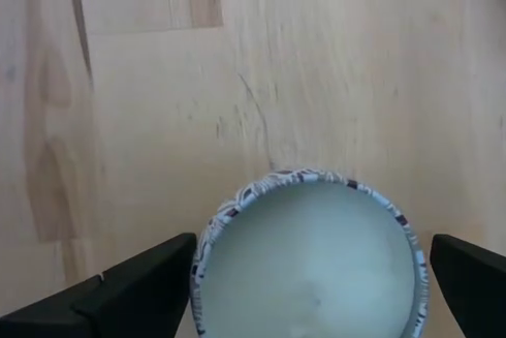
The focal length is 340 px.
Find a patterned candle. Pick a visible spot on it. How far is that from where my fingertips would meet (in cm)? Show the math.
Where the fingertips would meet: at (316, 247), depth ≈ 11.0 cm
Patterned candle: at (310, 274), depth ≈ 11.0 cm
Ahead = object depth - fingertip depth = 11.0 - 11.0 = 0.0 cm
Right of the fingertips ≈ -0.2 cm
Down from the fingertips ≈ 0.9 cm
Straight-line distance = sqrt(ahead^2 + right^2 + down^2) = sqrt(0.0^2 + (-0.2)^2 + 0.9^2) = 0.9 cm
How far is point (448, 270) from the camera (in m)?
0.10
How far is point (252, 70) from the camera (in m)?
0.12
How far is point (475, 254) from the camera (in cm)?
8.7
